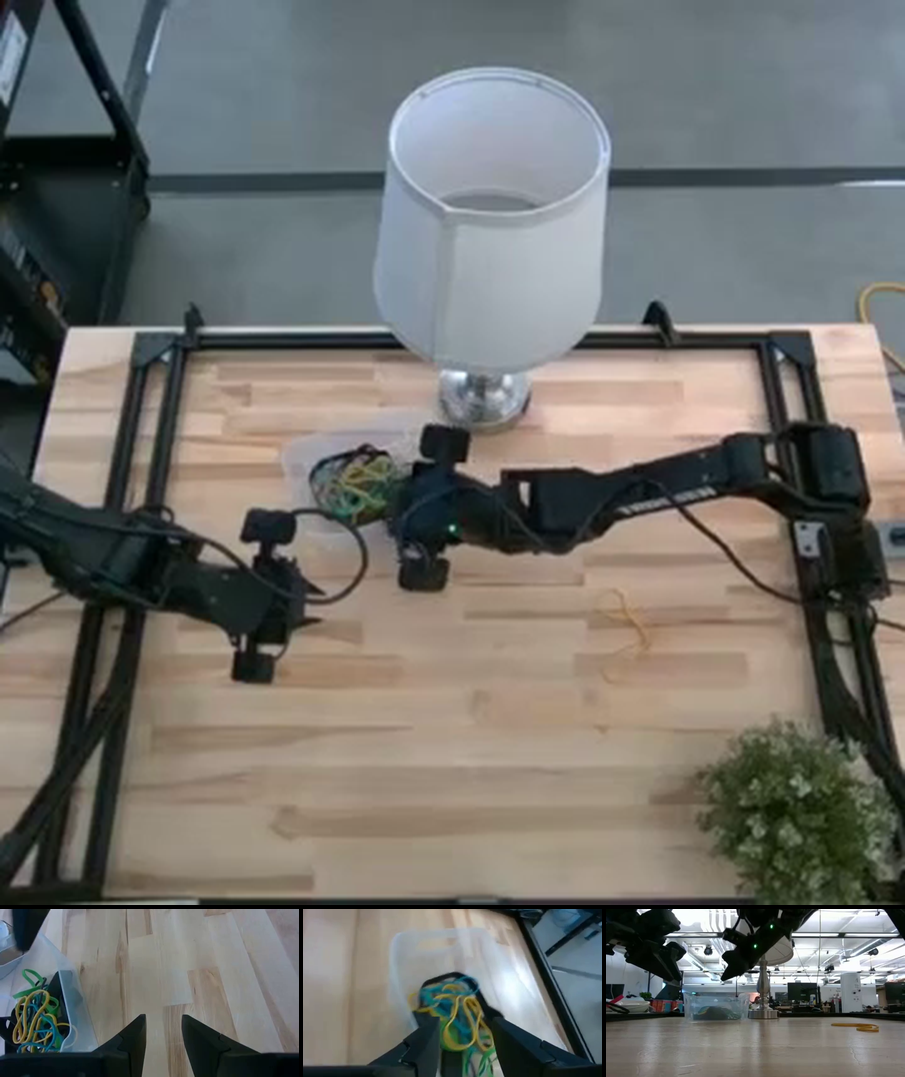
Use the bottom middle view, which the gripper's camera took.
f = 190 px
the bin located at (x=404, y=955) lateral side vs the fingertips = Left.
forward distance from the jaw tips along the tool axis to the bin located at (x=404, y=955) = 17.7 centimeters.
